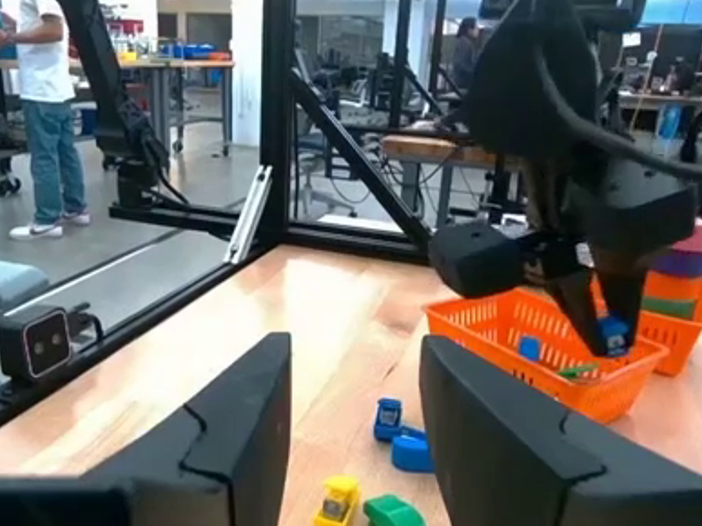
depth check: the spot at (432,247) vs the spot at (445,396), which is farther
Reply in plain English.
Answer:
The spot at (432,247) is more distant.
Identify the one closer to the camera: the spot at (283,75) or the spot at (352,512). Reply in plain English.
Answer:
The spot at (352,512) is nearer.
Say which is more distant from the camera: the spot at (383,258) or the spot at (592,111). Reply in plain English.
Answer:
The spot at (383,258) is more distant.
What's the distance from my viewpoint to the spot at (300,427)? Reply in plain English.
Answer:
Its depth is about 41.7 centimeters.
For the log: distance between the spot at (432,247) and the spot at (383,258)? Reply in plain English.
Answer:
They're about 38.7 centimeters apart.
